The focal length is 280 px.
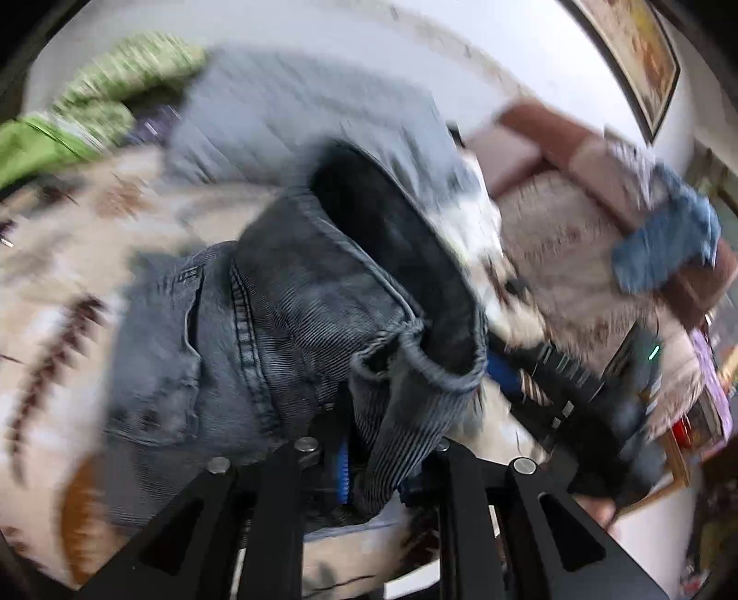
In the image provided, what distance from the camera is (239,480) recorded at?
6.5 centimetres

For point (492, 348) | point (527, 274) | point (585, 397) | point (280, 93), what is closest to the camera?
point (585, 397)

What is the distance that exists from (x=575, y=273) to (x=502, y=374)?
51.9 centimetres

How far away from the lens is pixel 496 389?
13.67 inches

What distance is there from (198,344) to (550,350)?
211 millimetres

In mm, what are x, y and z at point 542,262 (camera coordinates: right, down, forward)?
(427, -136, 593)

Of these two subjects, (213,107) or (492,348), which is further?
(213,107)

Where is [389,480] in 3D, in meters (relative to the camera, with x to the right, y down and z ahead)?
(0.007, 0.050, 0.078)

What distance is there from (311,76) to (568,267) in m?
0.72

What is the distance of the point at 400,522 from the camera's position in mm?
196

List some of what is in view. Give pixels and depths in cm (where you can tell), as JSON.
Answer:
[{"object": "grey-blue denim pants", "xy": [286, 323]}, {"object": "leaf-print bedspread", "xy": [56, 277]}, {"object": "brown armchair", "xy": [577, 153], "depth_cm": 57.8}, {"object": "blue cloth", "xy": [664, 249]}]

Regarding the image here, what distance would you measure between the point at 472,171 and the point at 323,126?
34.8 cm

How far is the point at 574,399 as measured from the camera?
129 millimetres

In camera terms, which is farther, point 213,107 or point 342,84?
point 342,84

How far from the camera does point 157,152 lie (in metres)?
0.39

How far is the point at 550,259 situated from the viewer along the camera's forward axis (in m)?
0.58

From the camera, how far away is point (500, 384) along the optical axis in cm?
21.8

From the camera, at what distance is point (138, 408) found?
0.11 metres
